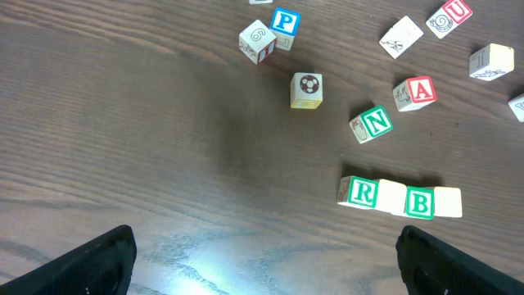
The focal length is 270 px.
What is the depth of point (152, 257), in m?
0.268
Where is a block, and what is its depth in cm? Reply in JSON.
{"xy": [403, 35], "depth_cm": 30.7}
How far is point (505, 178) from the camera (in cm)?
31.7
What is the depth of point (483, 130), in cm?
32.5
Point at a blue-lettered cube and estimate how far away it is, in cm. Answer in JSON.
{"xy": [286, 17], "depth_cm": 29.7}
